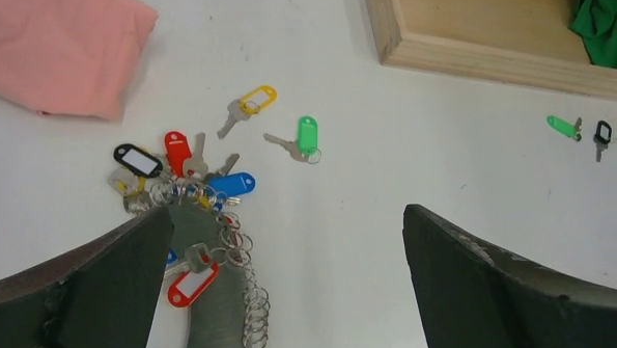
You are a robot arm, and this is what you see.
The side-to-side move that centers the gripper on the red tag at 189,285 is 81 mm left.
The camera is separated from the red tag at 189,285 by 329 mm.
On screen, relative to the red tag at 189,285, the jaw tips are higher.
